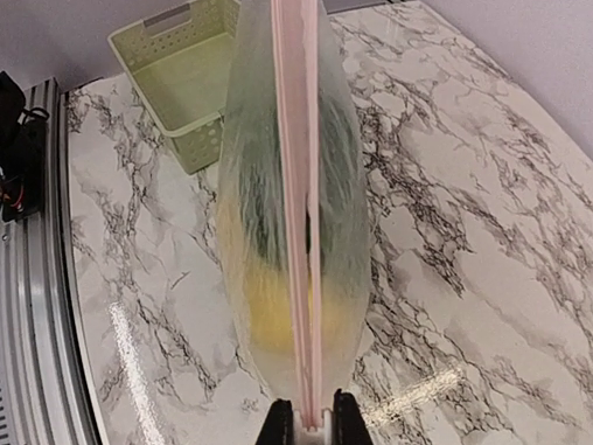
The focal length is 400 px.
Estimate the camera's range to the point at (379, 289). About 40 cm from the camera.
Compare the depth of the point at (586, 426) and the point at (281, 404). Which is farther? Probably the point at (586, 426).
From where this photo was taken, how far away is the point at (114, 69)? Looks like 67 cm.
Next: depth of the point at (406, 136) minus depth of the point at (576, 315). Around 14 cm deeper.
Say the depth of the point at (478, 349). Close to 36 cm.
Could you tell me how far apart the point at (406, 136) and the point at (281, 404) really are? I'd say 47 cm.
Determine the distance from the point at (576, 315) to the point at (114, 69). Estimated: 82 cm.
